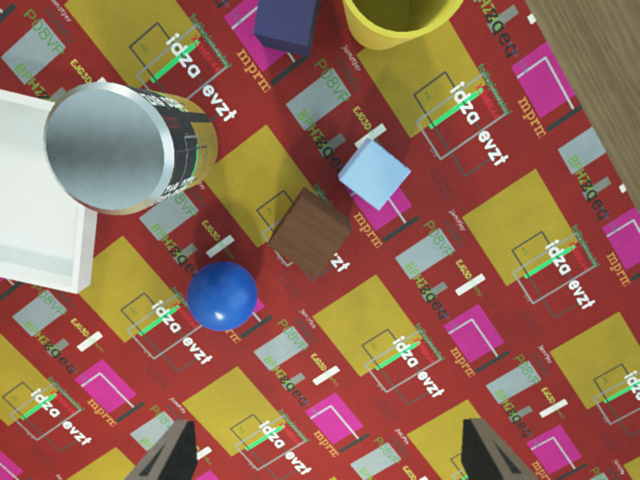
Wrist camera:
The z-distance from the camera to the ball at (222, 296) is 12.4 inches.
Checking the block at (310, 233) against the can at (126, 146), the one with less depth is the can.
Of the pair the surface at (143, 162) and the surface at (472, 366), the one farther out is the surface at (472, 366).
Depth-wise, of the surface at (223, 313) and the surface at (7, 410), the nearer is the surface at (223, 313).
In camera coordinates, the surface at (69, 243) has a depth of 14.1 inches.
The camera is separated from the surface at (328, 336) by 15.1 inches.
